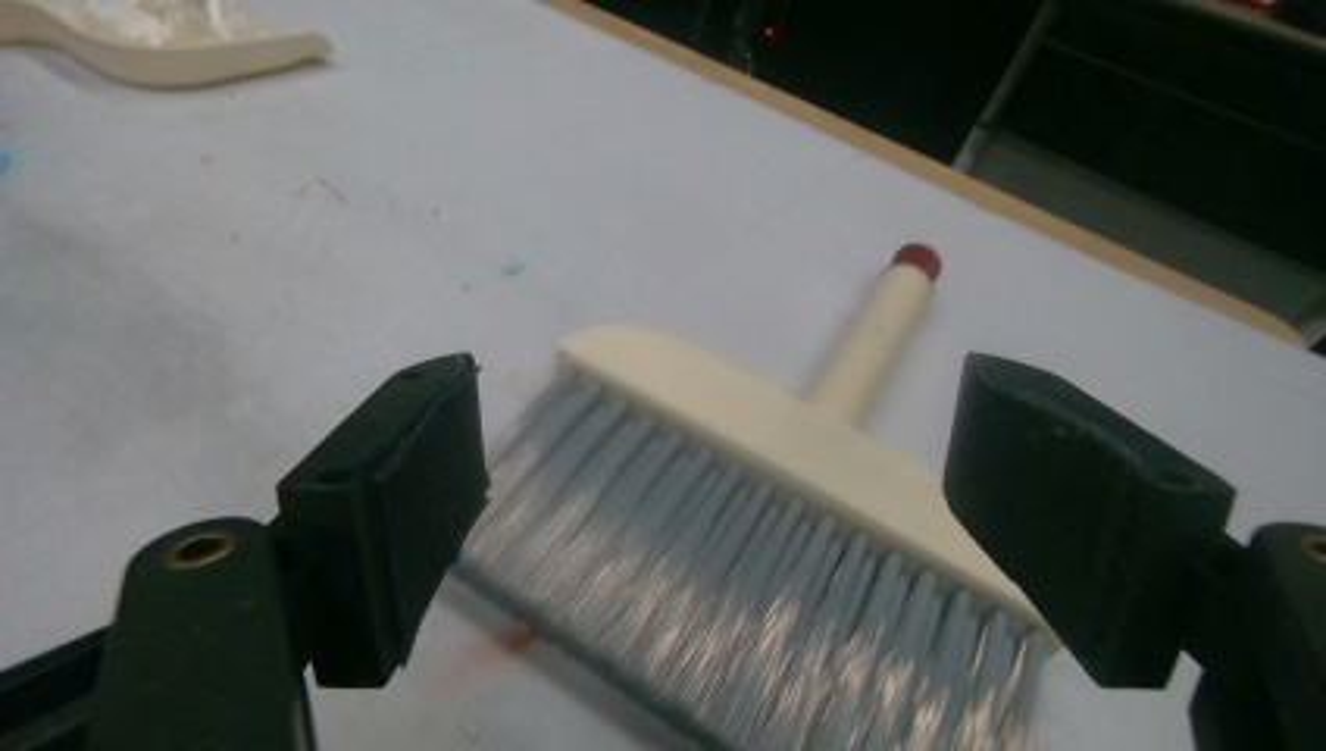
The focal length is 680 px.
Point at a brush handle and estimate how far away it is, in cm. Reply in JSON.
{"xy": [870, 342], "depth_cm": 25.2}
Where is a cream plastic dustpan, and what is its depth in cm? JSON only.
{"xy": [154, 42], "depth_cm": 34.0}
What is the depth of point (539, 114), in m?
0.374
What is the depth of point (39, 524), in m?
0.156
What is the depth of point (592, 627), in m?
0.161
